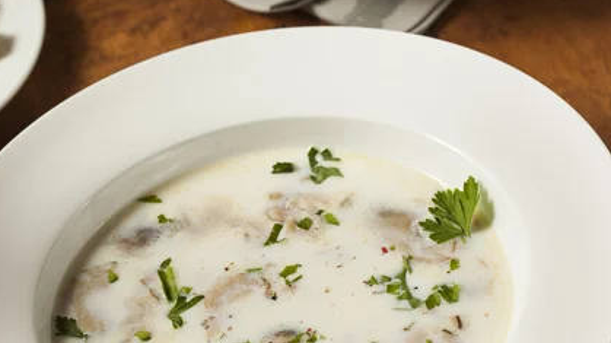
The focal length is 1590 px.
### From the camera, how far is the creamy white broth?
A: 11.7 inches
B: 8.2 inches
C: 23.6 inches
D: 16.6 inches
C

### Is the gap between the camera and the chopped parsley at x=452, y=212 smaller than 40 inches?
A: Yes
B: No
A

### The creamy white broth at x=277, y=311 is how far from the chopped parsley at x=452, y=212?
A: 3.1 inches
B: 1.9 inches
A

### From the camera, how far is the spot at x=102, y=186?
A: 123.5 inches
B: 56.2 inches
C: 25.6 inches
C

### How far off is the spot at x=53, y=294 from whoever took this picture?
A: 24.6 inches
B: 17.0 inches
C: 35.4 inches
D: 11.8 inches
A

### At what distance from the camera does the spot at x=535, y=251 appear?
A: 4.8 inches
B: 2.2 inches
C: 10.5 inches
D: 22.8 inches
D

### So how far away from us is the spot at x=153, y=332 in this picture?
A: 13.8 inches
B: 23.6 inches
B

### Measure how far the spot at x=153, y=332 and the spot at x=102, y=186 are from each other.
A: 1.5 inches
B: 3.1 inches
B

